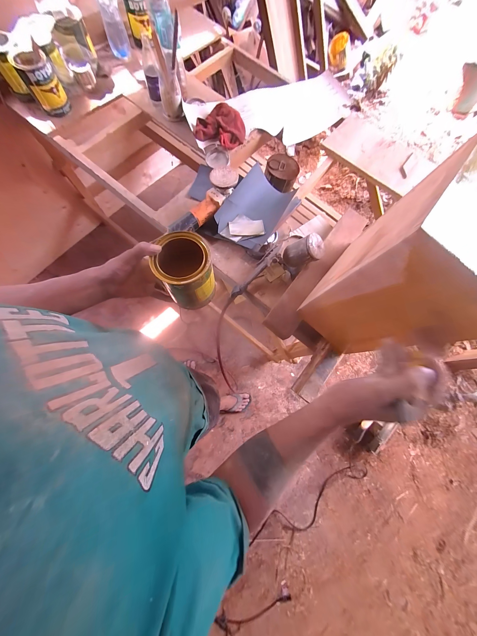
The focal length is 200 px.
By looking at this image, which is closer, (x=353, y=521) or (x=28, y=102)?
(x=28, y=102)

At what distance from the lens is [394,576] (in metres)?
1.080

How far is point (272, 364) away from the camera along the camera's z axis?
1352mm

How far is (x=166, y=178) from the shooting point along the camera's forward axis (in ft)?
5.388

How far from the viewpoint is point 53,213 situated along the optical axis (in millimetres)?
1248

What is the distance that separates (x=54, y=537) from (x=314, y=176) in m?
1.083

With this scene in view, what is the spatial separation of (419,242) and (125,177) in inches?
69.90

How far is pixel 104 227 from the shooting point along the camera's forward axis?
4.889ft

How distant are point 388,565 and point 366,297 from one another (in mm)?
1569

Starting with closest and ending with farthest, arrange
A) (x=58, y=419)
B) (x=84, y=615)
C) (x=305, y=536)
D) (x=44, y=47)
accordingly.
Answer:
(x=84, y=615) → (x=58, y=419) → (x=44, y=47) → (x=305, y=536)

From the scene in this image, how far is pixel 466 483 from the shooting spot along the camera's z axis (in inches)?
47.89

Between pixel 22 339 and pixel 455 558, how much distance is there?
202.8 centimetres

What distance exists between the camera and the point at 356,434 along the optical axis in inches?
47.36

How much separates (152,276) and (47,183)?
1287 millimetres

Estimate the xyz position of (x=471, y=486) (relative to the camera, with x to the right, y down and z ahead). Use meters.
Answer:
(1.381, 1.002, 1.209)

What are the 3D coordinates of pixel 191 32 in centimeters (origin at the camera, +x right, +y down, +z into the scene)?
(-20.9, -127.7, 91.0)

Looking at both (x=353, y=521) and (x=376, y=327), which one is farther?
(x=353, y=521)

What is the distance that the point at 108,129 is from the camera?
2.549ft

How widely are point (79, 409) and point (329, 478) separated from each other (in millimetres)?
1474

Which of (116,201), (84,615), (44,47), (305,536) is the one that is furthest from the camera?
(116,201)

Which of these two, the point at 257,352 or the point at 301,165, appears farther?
the point at 301,165

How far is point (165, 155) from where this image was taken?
1.521 metres

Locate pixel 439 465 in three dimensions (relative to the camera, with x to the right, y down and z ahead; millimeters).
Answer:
(1199, 881, 1213)
